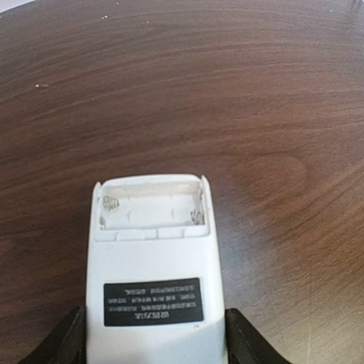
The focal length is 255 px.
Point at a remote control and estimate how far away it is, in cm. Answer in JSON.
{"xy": [154, 281], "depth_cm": 9.1}
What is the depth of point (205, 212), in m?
0.107
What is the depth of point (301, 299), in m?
0.109
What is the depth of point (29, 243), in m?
0.128
